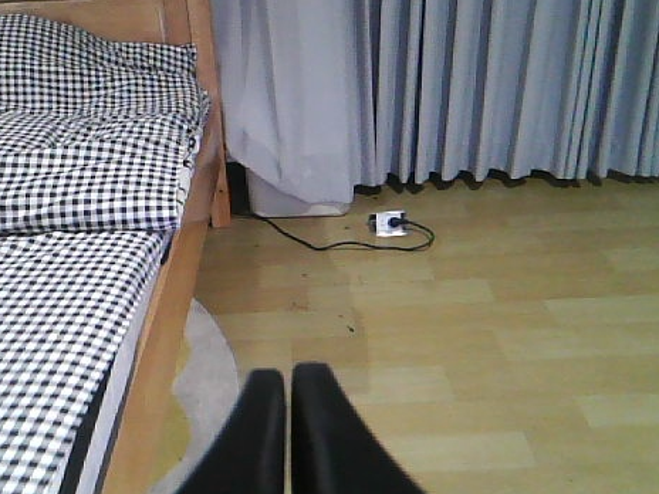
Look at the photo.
The range from the camera to the spot at <131, 459> is 0.93 metres.
A straight line from the spot at <459, 432> to the spot at <472, 84> would be 1.30 metres long.
Seen from the camera, the spot at <436, 357> lies at a depth of 1.67 metres.
Between the spot at <472, 84> and the spot at <459, 432>, the more distant from the lens is the spot at <472, 84>.
